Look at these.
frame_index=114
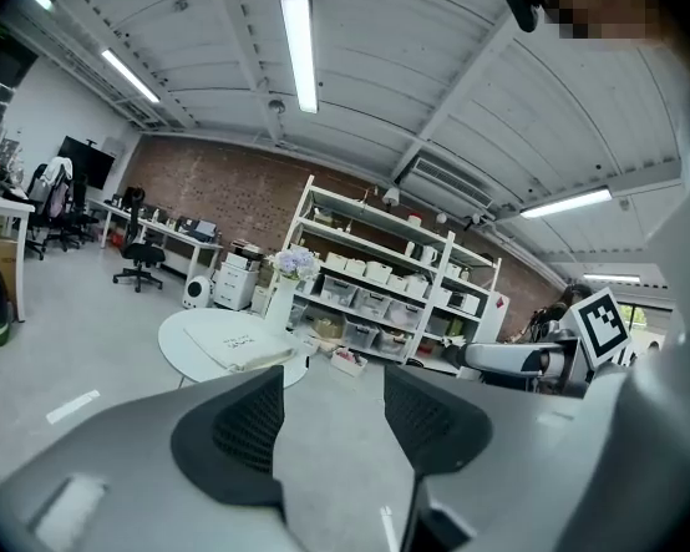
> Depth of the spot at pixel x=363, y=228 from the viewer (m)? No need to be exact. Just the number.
2.8
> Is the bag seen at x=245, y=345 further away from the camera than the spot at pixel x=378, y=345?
No
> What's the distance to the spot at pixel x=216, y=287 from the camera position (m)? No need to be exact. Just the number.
2.2
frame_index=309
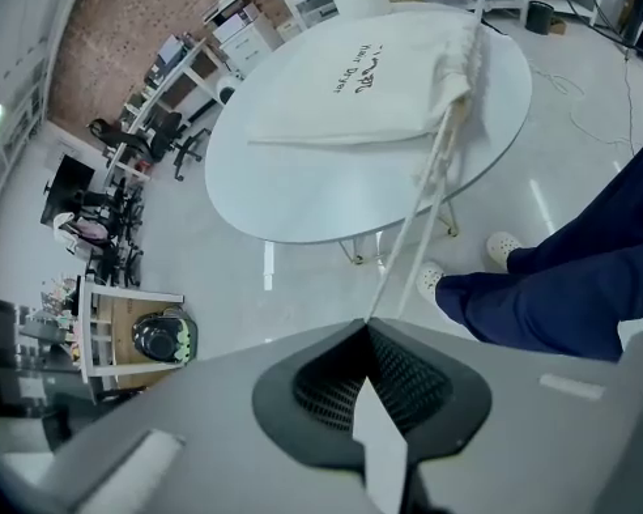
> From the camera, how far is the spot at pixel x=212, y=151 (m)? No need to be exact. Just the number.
0.3
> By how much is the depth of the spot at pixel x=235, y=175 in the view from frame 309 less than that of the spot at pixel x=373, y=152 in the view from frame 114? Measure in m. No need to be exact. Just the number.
2.3
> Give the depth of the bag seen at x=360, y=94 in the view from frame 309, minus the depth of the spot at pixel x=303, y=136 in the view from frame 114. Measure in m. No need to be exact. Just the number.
-2.5
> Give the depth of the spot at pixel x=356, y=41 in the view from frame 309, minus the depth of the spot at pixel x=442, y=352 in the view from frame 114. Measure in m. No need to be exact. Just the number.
-2.8
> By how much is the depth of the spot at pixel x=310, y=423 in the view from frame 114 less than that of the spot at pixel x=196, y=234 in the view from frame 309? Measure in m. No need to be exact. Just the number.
0.5
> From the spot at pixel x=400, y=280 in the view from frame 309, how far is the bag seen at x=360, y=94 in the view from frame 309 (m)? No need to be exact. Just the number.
0.7
